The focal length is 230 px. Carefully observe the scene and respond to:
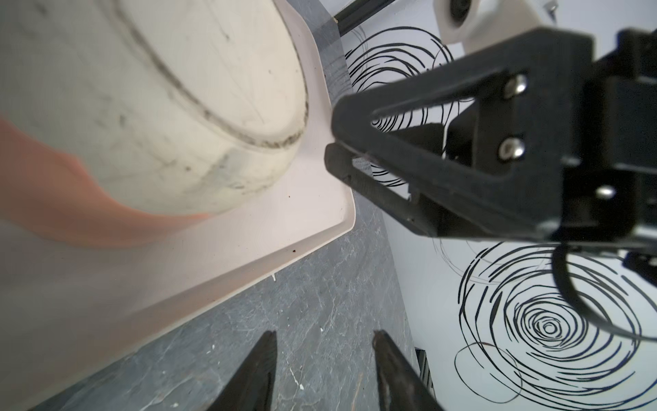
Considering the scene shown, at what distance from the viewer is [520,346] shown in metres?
0.444

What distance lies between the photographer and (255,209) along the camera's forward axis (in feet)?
0.595

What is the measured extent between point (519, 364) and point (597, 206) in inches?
21.79

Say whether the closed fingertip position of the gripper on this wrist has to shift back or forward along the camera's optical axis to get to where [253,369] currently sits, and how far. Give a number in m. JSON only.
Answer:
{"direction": "back", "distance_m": 0.024}

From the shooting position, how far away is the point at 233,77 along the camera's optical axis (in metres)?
0.064

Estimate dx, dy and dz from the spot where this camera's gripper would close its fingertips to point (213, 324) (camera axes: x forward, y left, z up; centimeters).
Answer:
(4.5, 6.7, -1.4)

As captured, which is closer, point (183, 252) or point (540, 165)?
point (540, 165)

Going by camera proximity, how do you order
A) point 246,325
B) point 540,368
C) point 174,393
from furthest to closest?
point 540,368 → point 246,325 → point 174,393

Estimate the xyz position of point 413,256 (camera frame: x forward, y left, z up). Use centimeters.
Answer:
(51.4, -19.5, -9.9)

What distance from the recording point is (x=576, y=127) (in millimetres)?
75

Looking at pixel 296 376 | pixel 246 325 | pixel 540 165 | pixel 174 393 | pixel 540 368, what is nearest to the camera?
pixel 540 165

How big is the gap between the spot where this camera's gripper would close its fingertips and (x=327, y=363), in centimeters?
15.7

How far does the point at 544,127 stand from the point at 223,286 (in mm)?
164

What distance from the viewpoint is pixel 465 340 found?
486mm

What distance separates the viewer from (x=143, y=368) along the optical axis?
107 mm

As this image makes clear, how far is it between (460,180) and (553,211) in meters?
0.027

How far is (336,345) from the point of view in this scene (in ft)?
0.798

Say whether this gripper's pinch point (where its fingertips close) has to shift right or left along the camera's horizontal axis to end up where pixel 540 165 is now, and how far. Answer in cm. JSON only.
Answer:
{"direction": "right", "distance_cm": 7.0}

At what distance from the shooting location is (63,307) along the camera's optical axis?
0.089 metres

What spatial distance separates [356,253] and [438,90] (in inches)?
10.45

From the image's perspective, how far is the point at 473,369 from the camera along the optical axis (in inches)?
19.18

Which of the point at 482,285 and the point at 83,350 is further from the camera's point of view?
the point at 482,285

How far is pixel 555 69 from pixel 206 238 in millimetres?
175

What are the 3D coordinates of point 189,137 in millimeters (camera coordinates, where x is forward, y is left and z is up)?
(54, 33, 16)

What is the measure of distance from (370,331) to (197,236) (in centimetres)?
26.9

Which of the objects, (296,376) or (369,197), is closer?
(369,197)

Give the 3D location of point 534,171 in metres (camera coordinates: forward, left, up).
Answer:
(0.074, -0.067, 0.012)
